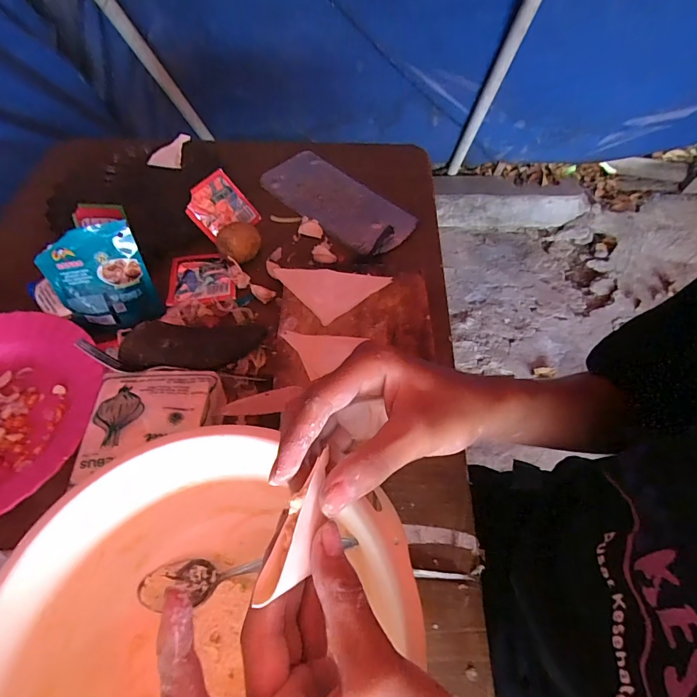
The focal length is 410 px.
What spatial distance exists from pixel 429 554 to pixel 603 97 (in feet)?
5.229

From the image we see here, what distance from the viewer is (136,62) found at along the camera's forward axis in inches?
42.48

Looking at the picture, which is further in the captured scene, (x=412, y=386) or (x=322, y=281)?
(x=322, y=281)

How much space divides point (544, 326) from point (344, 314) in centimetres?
120.1

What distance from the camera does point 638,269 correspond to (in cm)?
157.0

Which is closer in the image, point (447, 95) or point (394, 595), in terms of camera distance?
point (394, 595)

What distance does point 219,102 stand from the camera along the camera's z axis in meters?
1.302

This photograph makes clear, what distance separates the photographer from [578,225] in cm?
168.6

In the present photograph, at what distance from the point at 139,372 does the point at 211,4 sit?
1093 millimetres

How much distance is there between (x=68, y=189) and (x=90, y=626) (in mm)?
536

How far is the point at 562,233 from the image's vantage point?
1699 millimetres

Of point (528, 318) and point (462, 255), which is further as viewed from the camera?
point (462, 255)

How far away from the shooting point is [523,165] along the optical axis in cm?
166.9

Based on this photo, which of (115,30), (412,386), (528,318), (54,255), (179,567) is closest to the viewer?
(412,386)

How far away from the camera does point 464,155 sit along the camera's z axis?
1627mm

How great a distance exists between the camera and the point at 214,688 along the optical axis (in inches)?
10.57

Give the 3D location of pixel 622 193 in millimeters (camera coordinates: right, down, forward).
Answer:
(1152, -654, 1729)

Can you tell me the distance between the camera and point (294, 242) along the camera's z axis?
54.3 centimetres

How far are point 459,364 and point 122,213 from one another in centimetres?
109.6

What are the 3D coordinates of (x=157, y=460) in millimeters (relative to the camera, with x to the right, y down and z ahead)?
(-133, 78, 286)

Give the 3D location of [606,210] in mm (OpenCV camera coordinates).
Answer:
(1063, -568, 1689)

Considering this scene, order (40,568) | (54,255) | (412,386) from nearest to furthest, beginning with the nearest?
(412,386) → (40,568) → (54,255)

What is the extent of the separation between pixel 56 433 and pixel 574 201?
6.116ft
